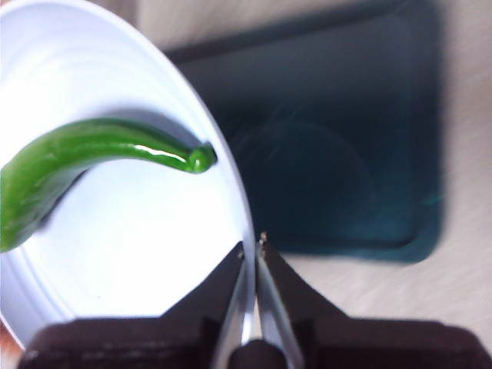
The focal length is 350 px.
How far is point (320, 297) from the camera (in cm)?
8.9
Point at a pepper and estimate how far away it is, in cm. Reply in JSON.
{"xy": [41, 172], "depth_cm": 16.7}
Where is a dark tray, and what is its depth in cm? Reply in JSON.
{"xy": [321, 100], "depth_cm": 23.7}
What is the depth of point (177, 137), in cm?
15.0
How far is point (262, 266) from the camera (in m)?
0.108
